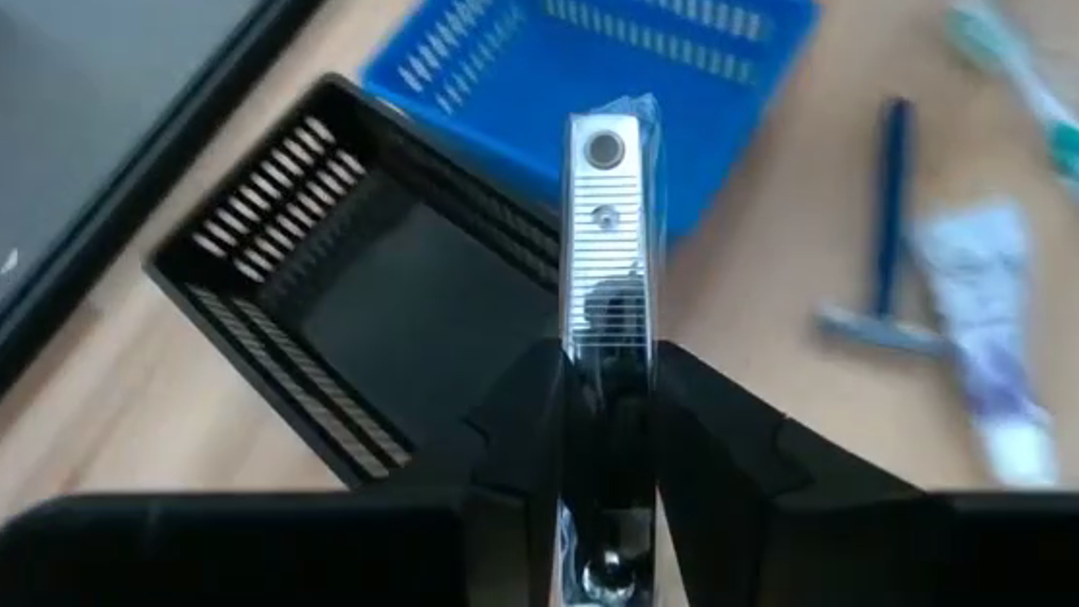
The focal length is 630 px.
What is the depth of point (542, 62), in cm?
31.5
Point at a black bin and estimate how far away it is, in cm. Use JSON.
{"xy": [356, 267], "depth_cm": 29.0}
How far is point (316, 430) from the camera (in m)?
0.219
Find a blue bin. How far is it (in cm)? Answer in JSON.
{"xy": [571, 18], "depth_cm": 31.7}
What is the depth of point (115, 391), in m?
0.292
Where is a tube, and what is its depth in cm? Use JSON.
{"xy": [971, 242], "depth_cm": 23.4}
